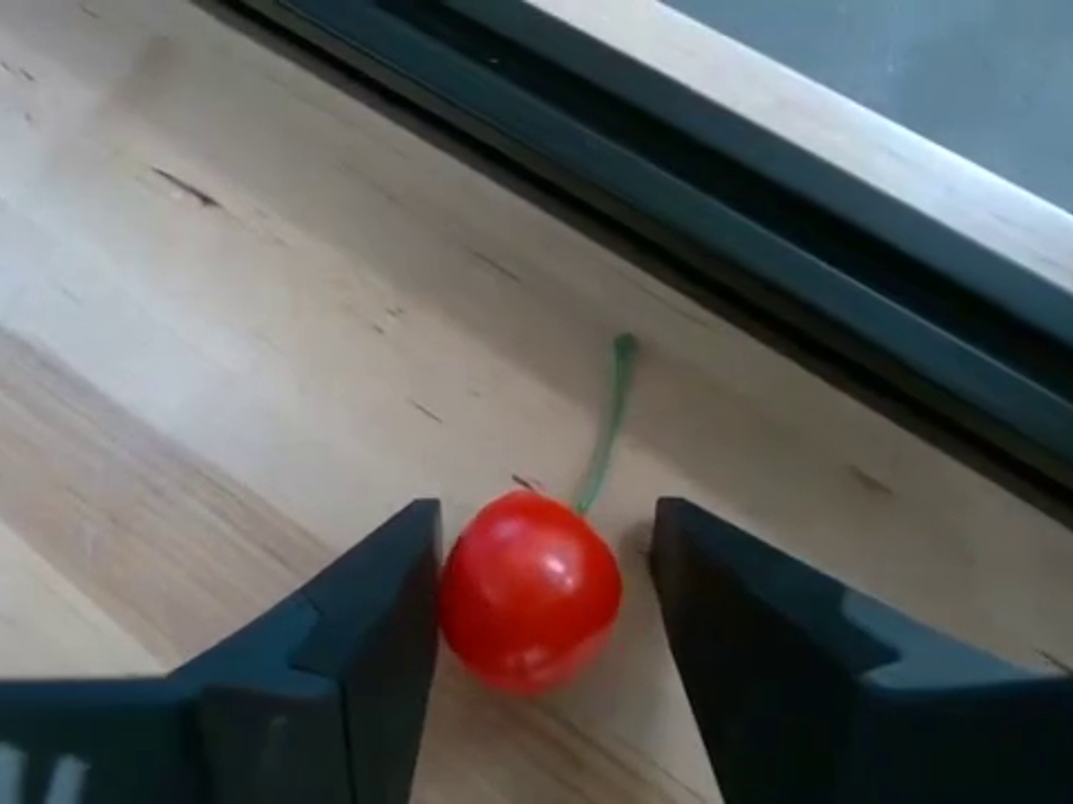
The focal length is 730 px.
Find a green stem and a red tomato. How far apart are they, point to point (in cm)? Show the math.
Green stem: pixel (622, 347), depth: about 11.8 cm
Red tomato: pixel (528, 572), depth: about 9.3 cm
Difference across the image: about 3.5 cm
Depth difference = 11.8 - 9.3 = 2.5 cm
Total distance = sqrt(difference across the image^2 + depth difference^2) = sqrt(3.5^2 + 2.5^2) = 4.3 cm
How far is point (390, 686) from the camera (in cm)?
7.1
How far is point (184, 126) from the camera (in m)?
0.136
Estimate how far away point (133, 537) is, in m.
0.121
